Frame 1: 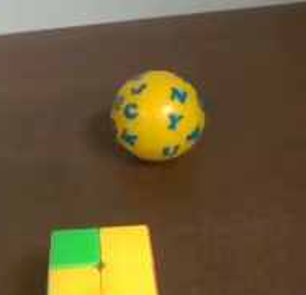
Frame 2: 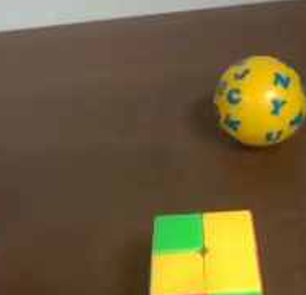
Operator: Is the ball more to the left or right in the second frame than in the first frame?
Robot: Right
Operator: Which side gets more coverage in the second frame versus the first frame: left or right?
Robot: Left
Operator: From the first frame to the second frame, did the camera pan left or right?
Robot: Left
